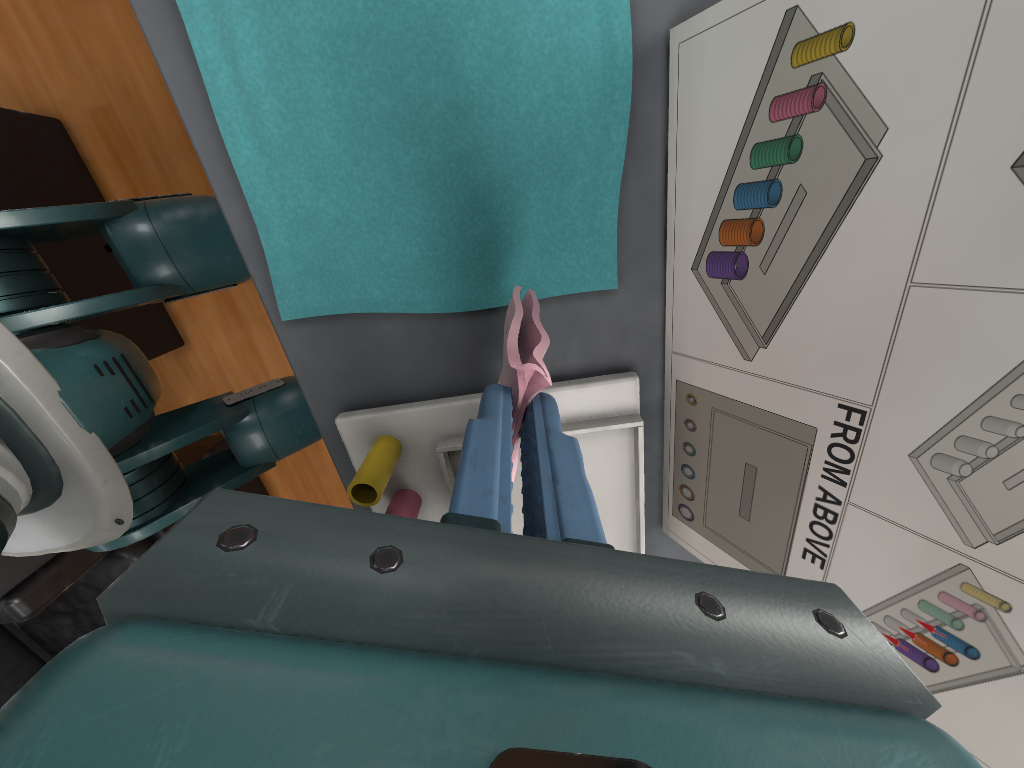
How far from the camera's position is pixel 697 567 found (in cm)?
6.6

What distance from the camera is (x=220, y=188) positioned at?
0.896ft

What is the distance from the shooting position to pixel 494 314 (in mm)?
312

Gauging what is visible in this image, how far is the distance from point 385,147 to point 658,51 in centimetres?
18.7

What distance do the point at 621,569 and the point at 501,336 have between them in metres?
0.269

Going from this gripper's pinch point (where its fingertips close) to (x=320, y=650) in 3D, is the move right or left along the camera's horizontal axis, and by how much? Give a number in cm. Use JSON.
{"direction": "left", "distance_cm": 2.3}

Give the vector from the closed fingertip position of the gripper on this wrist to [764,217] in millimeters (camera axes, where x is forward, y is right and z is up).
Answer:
(68, 146, 108)

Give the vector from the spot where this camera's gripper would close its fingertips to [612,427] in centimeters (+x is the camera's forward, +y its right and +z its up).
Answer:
(16.9, 8.4, -2.6)

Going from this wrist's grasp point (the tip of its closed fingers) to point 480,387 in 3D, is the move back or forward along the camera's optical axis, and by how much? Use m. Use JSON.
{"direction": "forward", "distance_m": 0.188}

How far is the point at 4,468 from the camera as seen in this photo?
32.6cm

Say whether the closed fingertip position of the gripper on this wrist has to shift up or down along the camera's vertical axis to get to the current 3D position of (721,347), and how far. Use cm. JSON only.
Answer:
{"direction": "up", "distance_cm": 3.7}

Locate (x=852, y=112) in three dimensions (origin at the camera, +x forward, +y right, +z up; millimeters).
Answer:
(175, 157, 125)

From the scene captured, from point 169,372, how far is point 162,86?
77.1 cm

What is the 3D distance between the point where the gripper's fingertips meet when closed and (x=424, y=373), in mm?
200

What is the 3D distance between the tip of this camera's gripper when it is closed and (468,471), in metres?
0.059

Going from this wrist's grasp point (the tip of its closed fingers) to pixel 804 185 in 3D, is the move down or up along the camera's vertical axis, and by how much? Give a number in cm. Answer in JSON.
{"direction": "up", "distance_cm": 11.5}

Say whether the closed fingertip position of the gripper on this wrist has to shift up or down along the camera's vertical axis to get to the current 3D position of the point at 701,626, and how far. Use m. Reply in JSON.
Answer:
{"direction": "down", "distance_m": 0.025}

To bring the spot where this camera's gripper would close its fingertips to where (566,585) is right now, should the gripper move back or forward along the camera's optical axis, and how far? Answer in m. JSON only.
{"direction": "back", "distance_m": 0.095}

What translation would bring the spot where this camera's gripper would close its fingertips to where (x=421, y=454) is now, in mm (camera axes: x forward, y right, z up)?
(198, -86, -55)

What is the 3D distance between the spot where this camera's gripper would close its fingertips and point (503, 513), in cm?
6.9
